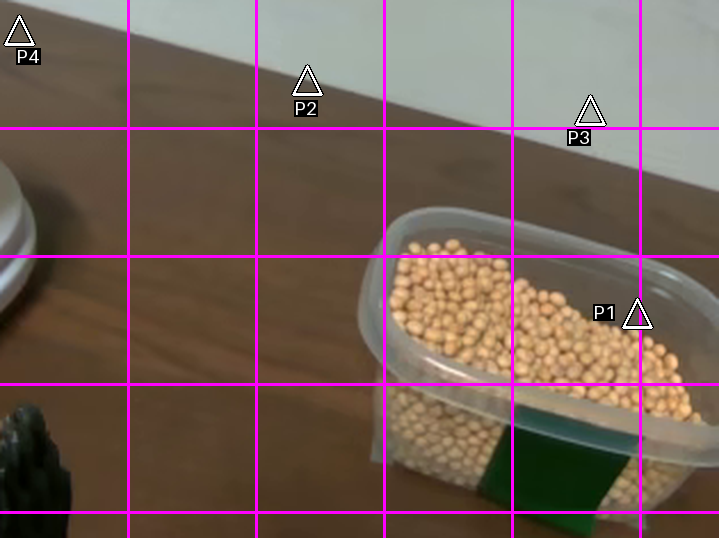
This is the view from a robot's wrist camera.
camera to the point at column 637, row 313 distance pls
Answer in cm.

33.4 centimetres

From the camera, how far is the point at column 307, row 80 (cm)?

61.3 centimetres

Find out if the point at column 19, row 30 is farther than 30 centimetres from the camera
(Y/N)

Y

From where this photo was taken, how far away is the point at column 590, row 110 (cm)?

58.1 centimetres

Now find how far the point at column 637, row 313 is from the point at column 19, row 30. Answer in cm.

51.9 centimetres

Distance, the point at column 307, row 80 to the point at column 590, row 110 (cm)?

23.4 centimetres

